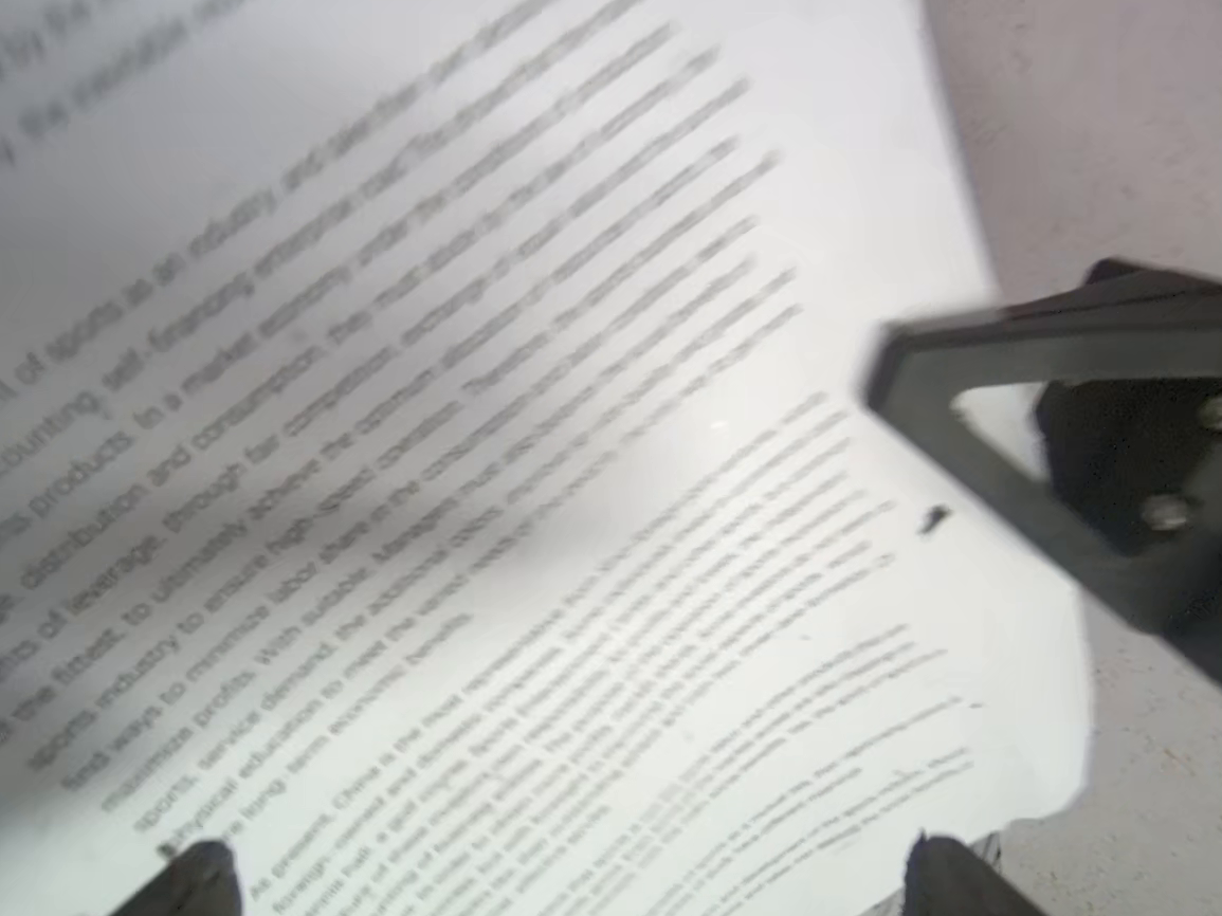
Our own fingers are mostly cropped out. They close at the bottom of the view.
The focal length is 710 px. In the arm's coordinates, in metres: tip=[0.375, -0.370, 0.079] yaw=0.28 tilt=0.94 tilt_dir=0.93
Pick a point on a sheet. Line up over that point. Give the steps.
Sheet: at (279, 252)
Spot straight below the gripper: (333, 772)
Gap right in the picture ≈ -0.025 m
Gap up in the picture ≈ 0.081 m
Picture right, in the arm's axes = (cos(yaw), sin(yaw)) = (cos(0.28), sin(0.28)) = (0.961, 0.276)
Picture up, in the arm's axes = (-sin(yaw), cos(yaw)) = (-0.276, 0.961)
Move = gap right × picture right + gap up × picture up = -0.025 × (0.961, 0.276) + 0.081 × (-0.276, 0.961) = (-0.046, 0.071) m
Target = tip + move = (0.375, -0.370) + (-0.046, 0.071) = (0.329, -0.299) m
Distance to move = √((-0.046)² + 0.071²) = 0.085 m
Lined up before moving (within 0.02 m)? 0.085 ≥ 0.02, so no
